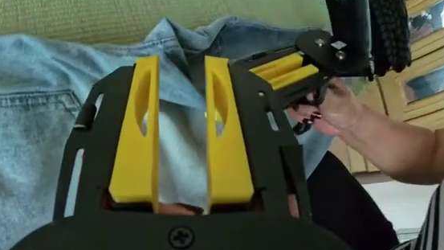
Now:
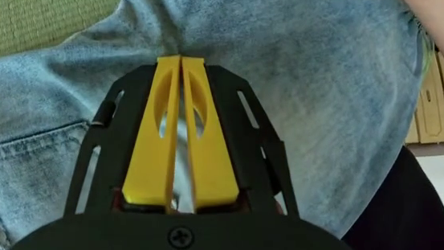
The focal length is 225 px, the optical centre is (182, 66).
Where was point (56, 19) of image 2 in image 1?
[51, 14]
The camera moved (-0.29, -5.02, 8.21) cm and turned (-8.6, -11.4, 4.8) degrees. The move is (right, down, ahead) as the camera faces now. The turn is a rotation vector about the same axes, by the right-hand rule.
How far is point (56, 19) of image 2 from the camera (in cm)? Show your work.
Match in image 1: (51, 14)
Lens distortion: too large to triangulate
Depth by eye ≈ 18.9 cm
